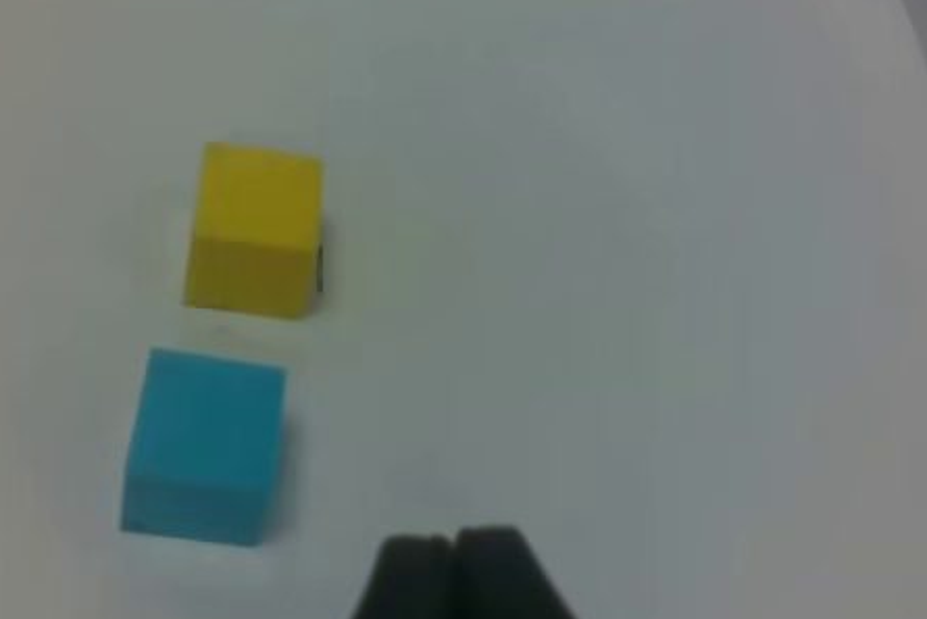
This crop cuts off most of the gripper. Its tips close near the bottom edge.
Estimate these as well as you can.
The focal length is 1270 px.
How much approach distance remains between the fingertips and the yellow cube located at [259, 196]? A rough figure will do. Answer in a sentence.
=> Only counting the approach direction, the yellow cube located at [259, 196] is forward of the fingertip plane by 11 in.
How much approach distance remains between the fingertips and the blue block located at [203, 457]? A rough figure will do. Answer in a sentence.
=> Only counting the approach direction, the blue block located at [203, 457] is forward of the fingertip plane by 8 in.
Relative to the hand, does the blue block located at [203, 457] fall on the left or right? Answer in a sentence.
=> For alignment with the blue block located at [203, 457], the direction of travel is left.
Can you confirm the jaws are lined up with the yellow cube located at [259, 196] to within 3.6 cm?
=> no
